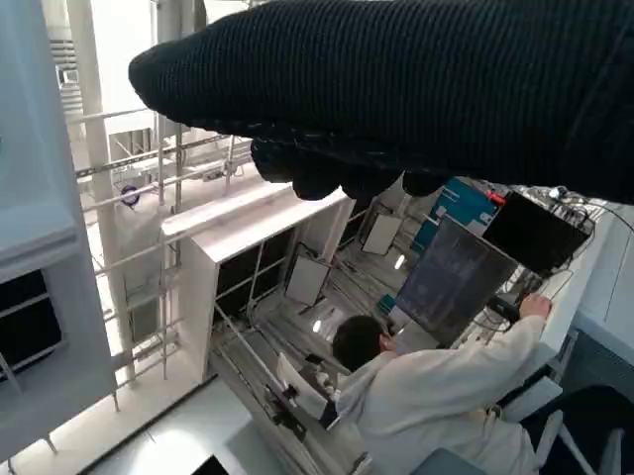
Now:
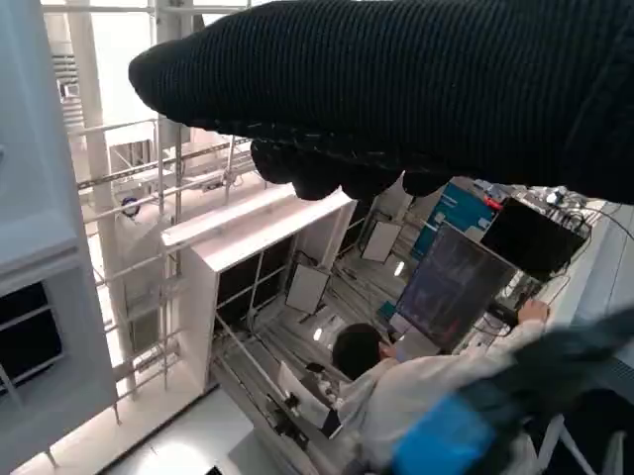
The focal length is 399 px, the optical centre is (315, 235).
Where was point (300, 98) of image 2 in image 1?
on the gripper
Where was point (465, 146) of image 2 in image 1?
on the gripper
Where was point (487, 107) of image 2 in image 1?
on the gripper
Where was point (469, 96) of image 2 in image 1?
on the gripper
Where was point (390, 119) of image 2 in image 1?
on the gripper
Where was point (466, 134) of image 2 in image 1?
on the gripper
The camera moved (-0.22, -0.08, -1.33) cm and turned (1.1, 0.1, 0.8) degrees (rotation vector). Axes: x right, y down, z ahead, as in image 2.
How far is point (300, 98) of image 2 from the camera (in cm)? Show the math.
Match in image 1: it moves with the camera, so can't triangulate
Depth ≈ 6.8 cm
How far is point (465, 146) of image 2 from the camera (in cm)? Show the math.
Match in image 1: it moves with the camera, so can't triangulate
Depth ≈ 6.0 cm
